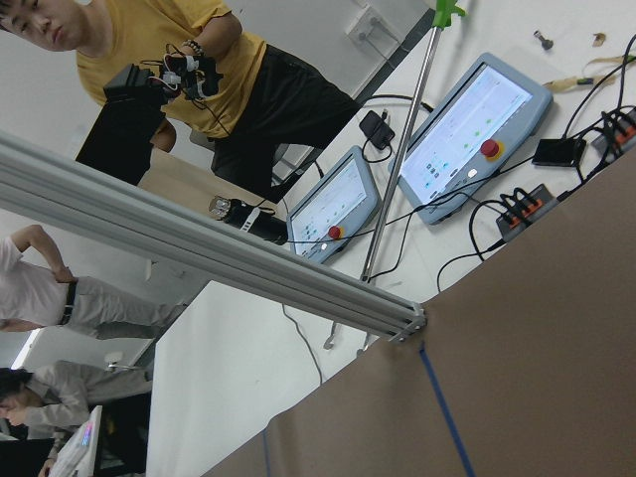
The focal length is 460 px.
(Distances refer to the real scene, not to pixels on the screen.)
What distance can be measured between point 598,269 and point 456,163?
37.4 centimetres

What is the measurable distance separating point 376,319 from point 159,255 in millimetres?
304

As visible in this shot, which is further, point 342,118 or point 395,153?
point 342,118

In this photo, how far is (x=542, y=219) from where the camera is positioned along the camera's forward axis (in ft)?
1.91

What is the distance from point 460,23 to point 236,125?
2.638ft

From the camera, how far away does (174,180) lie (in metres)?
1.17

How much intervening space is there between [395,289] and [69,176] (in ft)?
2.06

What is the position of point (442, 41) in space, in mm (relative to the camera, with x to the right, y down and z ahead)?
(279, -443, 1040)

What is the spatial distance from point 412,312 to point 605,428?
0.855 feet

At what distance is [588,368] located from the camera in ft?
1.58

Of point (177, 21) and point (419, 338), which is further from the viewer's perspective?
point (177, 21)

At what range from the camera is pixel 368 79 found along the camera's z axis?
97.38 inches

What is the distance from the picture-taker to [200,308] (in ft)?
5.17

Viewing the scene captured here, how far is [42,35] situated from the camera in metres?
1.23

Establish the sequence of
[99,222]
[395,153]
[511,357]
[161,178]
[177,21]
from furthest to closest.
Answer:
[177,21]
[161,178]
[395,153]
[511,357]
[99,222]

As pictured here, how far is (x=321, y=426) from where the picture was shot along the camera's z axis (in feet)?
2.50

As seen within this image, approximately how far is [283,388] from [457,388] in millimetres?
552

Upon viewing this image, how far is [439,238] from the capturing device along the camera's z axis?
0.84m

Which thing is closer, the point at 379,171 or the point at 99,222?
the point at 99,222

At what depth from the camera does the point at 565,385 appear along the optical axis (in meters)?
0.49

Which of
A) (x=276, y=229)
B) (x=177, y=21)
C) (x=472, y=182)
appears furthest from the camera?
(x=177, y=21)

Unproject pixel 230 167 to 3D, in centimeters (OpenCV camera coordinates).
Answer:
(-30.1, -23.5, 155.2)

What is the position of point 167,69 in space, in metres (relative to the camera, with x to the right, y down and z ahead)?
(-0.345, -0.382, 1.044)
